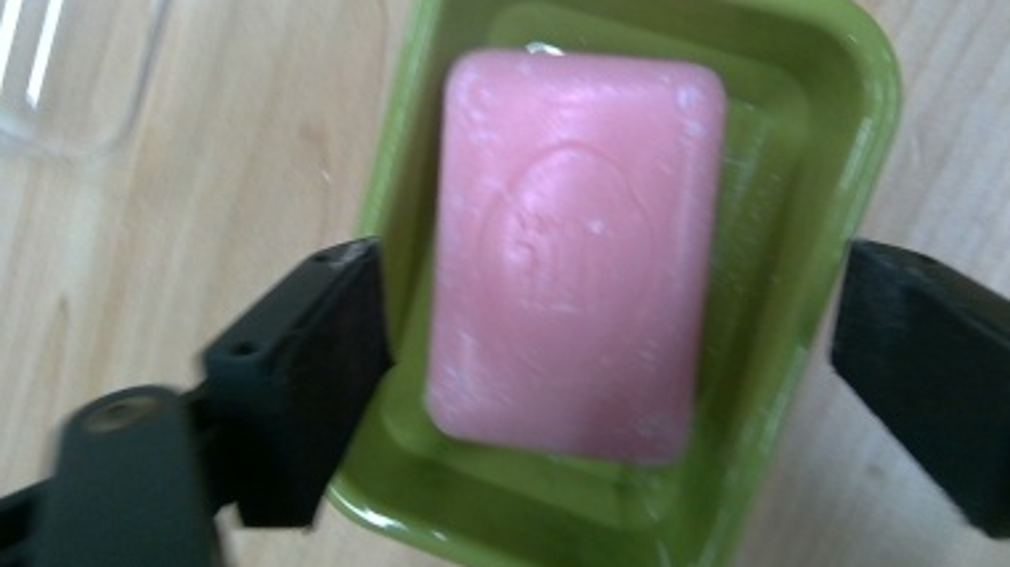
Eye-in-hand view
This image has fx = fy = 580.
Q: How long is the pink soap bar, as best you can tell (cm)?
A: 7.2
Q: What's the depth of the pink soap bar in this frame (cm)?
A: 10.0
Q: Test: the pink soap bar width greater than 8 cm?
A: nope
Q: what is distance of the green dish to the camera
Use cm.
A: 12.9
